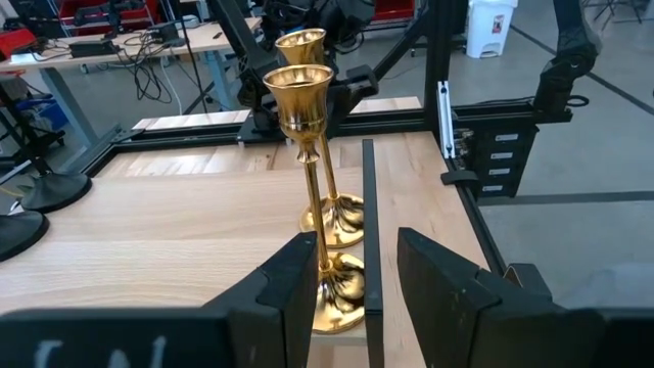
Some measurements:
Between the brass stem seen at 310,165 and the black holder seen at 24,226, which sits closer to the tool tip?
The brass stem is closer.
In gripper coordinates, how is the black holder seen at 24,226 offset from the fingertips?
Shift 31.0 cm to the left, 9.0 cm down and 19.1 cm forward.
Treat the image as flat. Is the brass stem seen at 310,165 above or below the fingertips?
The brass stem seen at 310,165 appears above the fingertips in the image.
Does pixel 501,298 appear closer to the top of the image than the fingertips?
No.
